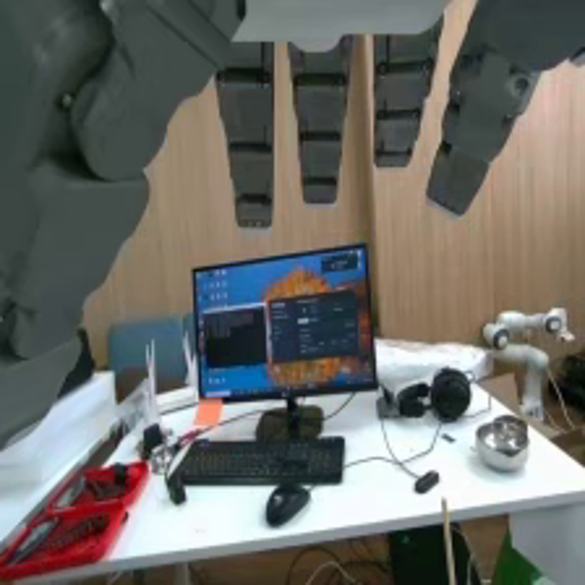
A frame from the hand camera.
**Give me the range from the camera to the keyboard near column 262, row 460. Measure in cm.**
93.0 cm

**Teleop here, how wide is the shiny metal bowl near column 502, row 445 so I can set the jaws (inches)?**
4.5 in

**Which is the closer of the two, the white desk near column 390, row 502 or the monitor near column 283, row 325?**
the white desk

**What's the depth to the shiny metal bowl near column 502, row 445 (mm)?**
801 mm

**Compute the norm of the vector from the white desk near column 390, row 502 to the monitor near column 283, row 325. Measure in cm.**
48.5 cm

